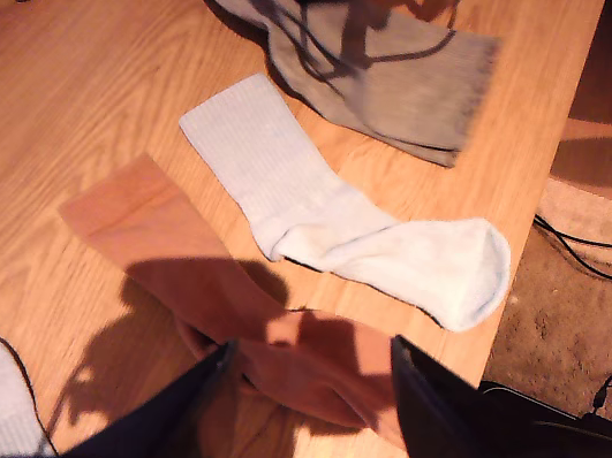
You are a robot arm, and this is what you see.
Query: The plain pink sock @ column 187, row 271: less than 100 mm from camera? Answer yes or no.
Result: no
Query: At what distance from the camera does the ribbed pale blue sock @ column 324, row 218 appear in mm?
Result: 337
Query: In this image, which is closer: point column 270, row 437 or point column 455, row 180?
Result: point column 270, row 437
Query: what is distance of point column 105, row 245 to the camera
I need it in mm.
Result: 304
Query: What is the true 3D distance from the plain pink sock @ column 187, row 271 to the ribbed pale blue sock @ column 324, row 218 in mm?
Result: 95
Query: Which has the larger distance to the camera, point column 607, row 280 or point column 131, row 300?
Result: point column 607, row 280
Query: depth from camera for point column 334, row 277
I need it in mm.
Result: 326
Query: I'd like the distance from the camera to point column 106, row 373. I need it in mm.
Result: 300
